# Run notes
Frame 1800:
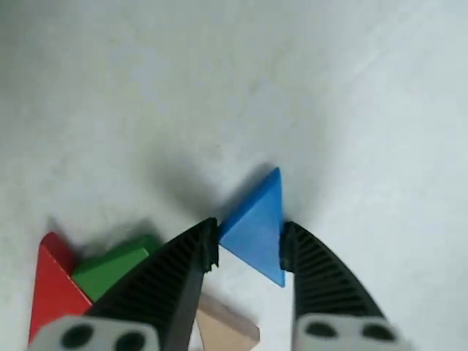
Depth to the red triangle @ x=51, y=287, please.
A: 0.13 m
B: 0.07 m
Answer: A
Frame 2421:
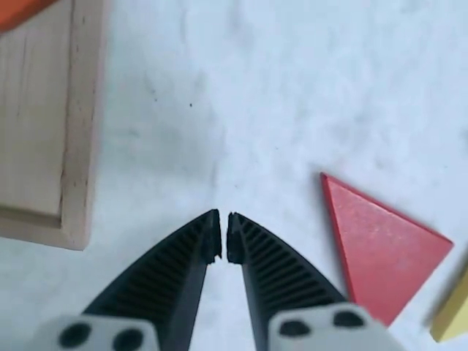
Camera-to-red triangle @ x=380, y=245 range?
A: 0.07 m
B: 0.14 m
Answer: B
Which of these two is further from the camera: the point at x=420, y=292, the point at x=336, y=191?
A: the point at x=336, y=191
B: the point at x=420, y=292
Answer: B
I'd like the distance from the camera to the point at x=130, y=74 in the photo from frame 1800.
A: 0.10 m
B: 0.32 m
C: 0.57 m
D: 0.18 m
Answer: A
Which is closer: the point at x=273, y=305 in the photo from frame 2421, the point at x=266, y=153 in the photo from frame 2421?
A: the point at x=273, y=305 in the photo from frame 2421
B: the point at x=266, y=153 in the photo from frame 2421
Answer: A
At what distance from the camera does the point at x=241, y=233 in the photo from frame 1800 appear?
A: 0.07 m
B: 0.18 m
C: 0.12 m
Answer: C
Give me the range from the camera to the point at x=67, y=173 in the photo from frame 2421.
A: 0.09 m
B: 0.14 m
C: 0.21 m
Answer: B
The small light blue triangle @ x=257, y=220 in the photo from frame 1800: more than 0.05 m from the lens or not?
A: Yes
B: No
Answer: A
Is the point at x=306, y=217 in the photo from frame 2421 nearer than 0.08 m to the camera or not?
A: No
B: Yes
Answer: A
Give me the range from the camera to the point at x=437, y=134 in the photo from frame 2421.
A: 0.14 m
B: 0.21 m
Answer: A
